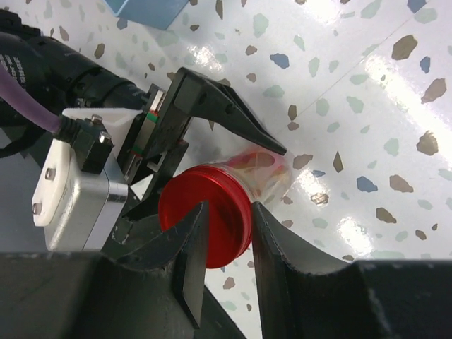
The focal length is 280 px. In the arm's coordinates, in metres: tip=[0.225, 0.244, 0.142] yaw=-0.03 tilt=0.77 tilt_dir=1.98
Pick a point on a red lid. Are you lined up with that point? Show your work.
Red lid: at (203, 183)
Going straight down, the gripper lands at: (256, 187)
Gap right in the picture ≈ -0.019 m
Gap up in the picture ≈ 0.010 m
Picture right, in the arm's axes = (cos(yaw), sin(yaw)) = (cos(-0.03), sin(-0.03)) = (1.000, -0.030)
Picture up, in the arm's axes = (-sin(yaw), cos(yaw)) = (0.030, 1.000)
Move = gap right × picture right + gap up × picture up = -0.019 × (1.000, -0.030) + 0.010 × (0.030, 1.000) = (-0.019, 0.011) m
Target = tip + move = (0.225, 0.244) + (-0.019, 0.011) = (0.206, 0.255) m
Distance to move = √((-0.019)² + 0.011²) = 0.022 m
Lined up (within 0.02 m)? 0.022 ≥ 0.02, so no
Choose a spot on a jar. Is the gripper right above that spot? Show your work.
Jar: at (255, 176)
Going straight down, the gripper lands at: (256, 187)
Gap right in the picture ≈ -0.002 m
Gap up in the picture ≈ 0.007 m
Picture right, in the arm's axes = (cos(yaw), sin(yaw)) = (cos(-0.03), sin(-0.03)) = (1.000, -0.030)
Picture up, in the arm's axes = (-sin(yaw), cos(yaw)) = (0.030, 1.000)
Move = gap right × picture right + gap up × picture up = -0.002 × (1.000, -0.030) + 0.007 × (0.030, 1.000) = (-0.002, 0.007) m
Target = tip + move = (0.225, 0.244) + (-0.002, 0.007) = (0.223, 0.251) m
Distance to move = √((-0.002)² + 0.007²) = 0.007 m
Lined up (within 0.02 m)? 0.007 < 0.02, so yes
